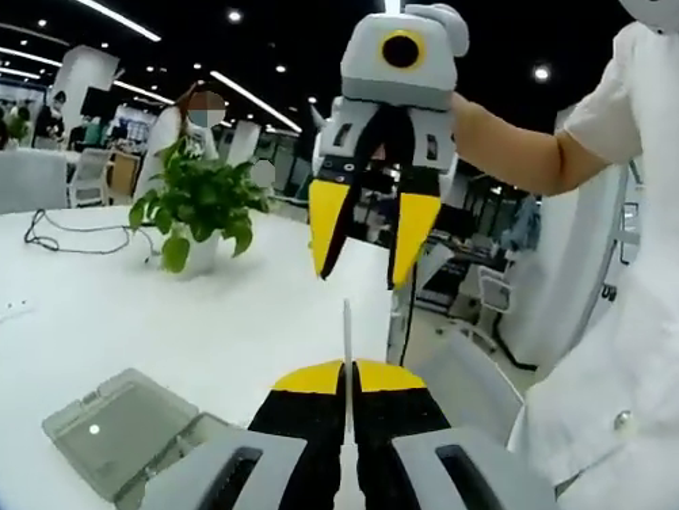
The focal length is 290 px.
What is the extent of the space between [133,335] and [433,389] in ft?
1.511

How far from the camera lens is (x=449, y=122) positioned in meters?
0.166

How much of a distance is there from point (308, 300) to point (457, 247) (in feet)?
8.462

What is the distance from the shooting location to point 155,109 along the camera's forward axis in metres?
4.197

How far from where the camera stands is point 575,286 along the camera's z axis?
170.3cm

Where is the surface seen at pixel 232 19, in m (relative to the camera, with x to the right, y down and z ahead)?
(-1.477, -3.098, 2.650)

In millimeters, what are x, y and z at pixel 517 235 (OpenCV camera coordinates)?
(1711, -163, 2376)

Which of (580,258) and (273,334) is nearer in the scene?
(273,334)

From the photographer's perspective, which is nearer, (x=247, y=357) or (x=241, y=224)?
(x=247, y=357)

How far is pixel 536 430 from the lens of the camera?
160 millimetres

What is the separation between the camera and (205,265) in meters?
0.684

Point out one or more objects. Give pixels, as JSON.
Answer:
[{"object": "white shirt", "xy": [667, 319]}, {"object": "divider", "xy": [346, 334]}]

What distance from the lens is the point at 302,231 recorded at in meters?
1.613

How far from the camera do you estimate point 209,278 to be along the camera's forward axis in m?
0.664

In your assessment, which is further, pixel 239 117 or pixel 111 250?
pixel 239 117

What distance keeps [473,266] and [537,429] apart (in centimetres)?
279.3

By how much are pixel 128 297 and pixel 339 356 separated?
433mm

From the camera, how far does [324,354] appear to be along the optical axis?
1.680 feet
